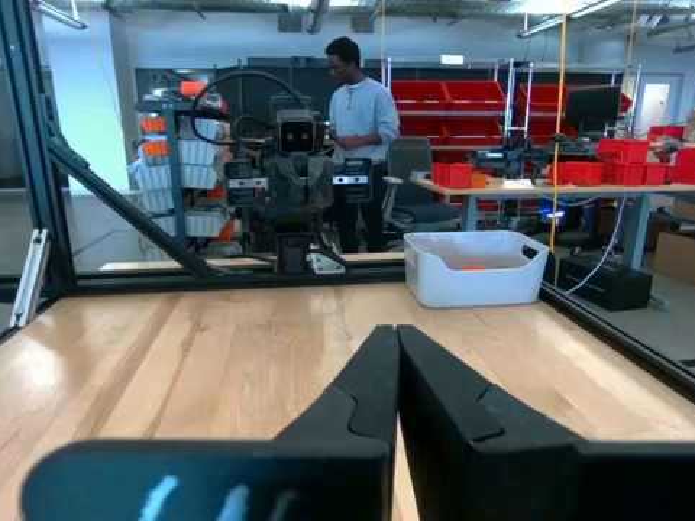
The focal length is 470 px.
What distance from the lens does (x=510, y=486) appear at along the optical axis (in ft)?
0.151

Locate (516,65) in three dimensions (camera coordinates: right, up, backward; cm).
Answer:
(165.4, 190.7, -455.5)

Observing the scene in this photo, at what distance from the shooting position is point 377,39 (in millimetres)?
4968

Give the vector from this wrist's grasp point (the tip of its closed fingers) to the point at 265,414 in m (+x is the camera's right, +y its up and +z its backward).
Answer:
(-0.084, -0.120, -0.309)

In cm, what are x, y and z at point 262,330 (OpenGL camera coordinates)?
(-10.7, -8.9, -59.4)

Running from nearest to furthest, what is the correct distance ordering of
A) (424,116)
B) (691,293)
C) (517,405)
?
1. (517,405)
2. (691,293)
3. (424,116)

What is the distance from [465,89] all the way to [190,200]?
2726mm

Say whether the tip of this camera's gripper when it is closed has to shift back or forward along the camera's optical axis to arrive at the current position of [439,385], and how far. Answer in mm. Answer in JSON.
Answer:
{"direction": "back", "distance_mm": 36}

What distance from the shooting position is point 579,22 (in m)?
4.820

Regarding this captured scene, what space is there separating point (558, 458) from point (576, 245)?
14.035ft

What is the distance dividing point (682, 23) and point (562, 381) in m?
5.809

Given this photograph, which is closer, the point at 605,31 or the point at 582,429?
the point at 582,429

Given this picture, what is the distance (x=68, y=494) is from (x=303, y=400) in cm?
42.2

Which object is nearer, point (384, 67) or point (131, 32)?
point (384, 67)

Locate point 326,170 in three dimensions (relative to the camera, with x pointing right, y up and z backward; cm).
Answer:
(-2.5, 11.1, -57.4)

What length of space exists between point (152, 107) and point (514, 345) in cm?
250.7

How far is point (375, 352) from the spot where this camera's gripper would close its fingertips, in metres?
0.021

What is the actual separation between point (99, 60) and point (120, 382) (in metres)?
5.473

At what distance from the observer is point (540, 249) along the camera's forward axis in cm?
66.7

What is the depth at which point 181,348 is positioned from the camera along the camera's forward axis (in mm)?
544

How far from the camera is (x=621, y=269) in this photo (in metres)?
2.900

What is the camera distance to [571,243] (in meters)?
3.893

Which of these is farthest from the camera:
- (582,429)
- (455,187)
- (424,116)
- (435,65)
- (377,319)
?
(435,65)

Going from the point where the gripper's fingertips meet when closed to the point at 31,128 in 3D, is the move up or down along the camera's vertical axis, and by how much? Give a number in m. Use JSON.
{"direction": "up", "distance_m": 0.201}

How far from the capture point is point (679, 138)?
10.874 ft

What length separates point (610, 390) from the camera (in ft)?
1.484

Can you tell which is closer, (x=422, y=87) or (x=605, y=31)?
(x=422, y=87)
